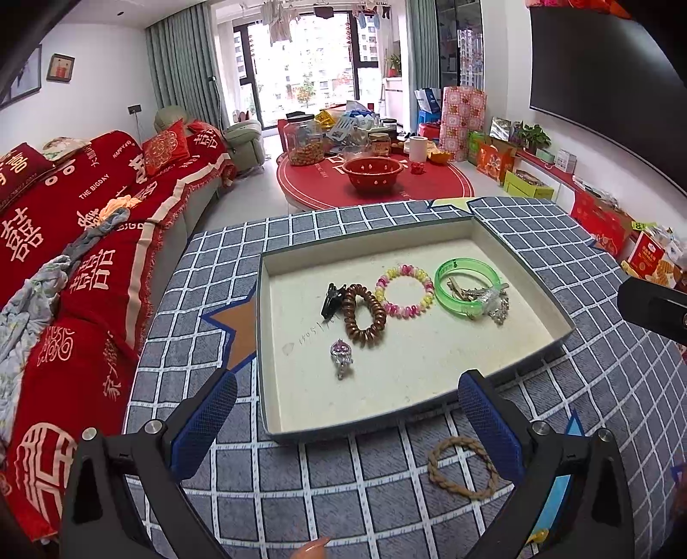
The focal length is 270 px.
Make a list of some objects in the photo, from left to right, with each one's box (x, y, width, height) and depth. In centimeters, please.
- red pillow: [143, 119, 46, 58], 140.4 cm
- red pillow: [187, 119, 35, 18], 181.6 cm
- white shallow box: [256, 217, 319, 223], 21.6 cm
- black hair clip: [321, 283, 25, 38], 25.9 cm
- silver pendant: [330, 339, 23, 41], 22.5 cm
- brown braided bracelet: [341, 284, 46, 62], 23.5 cm
- red plastic basket: [342, 157, 61, 37], 66.1 cm
- pink beaded bracelet: [375, 265, 60, 53], 25.6 cm
- brown braided bracelet: [428, 436, 71, 64], 14.7 cm
- green bangle: [434, 258, 68, 58], 24.0 cm
- green potted plant: [521, 124, 30, 31], 153.3 cm

